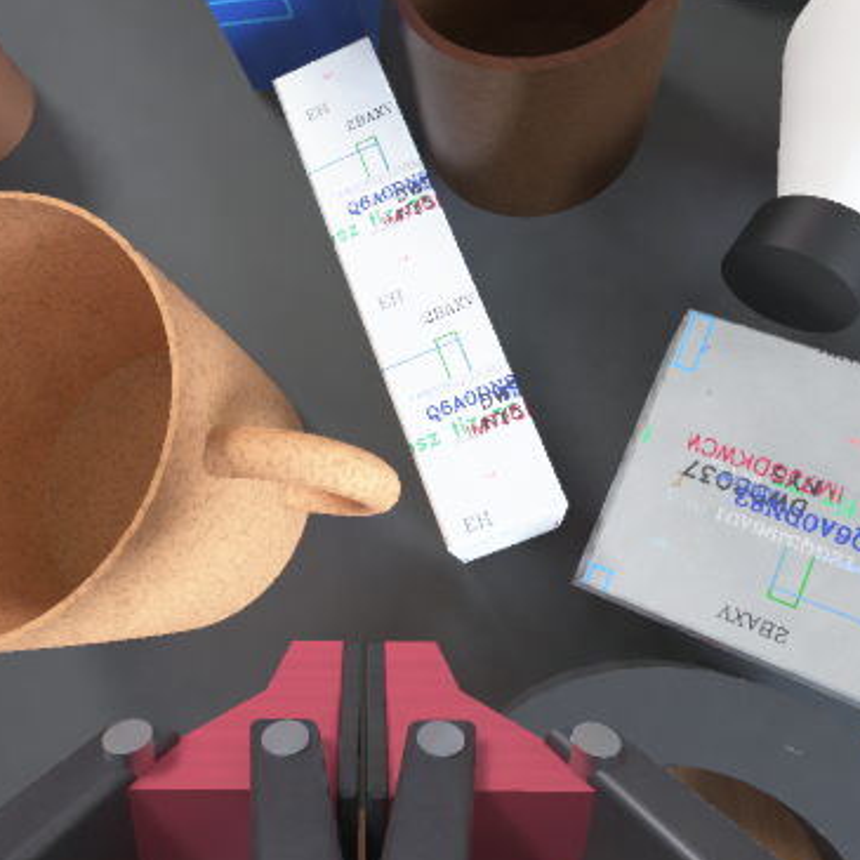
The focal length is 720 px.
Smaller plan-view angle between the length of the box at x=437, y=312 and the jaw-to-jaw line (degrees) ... 70
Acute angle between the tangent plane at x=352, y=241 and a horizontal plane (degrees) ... 1
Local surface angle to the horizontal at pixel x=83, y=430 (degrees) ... 0
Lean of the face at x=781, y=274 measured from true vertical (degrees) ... 0
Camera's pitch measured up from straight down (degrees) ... 16
